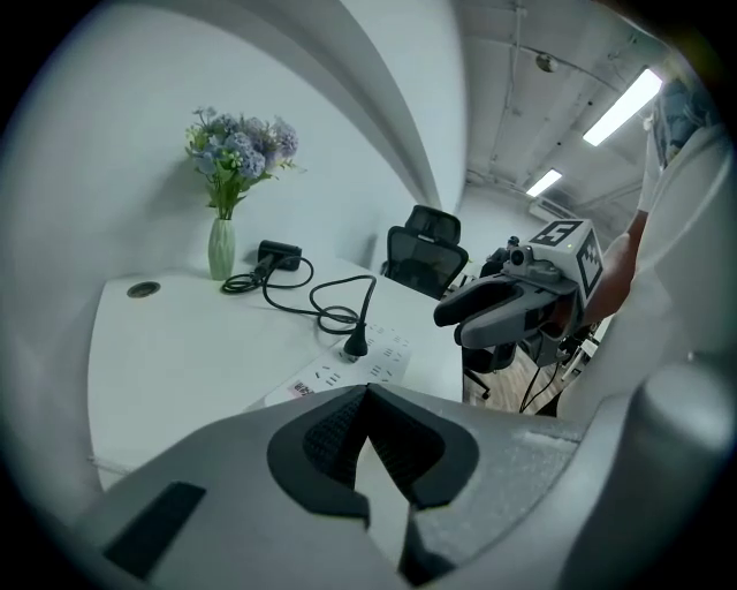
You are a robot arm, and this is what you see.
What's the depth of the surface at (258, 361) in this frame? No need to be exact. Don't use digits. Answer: one hundred eighty-three millimetres
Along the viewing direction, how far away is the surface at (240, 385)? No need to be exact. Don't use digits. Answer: one hundred forty-six millimetres
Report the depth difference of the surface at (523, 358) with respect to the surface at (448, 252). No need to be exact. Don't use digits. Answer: one thousand thirty-four millimetres
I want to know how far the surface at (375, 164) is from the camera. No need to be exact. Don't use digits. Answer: eight hundred eight millimetres
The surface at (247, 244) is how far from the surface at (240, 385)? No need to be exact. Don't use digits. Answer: four hundred forty-one millimetres
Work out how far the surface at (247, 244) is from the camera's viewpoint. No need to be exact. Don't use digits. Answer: four hundred forty millimetres
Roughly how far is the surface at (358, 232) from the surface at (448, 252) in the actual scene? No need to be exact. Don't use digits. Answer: five hundred forty-nine millimetres
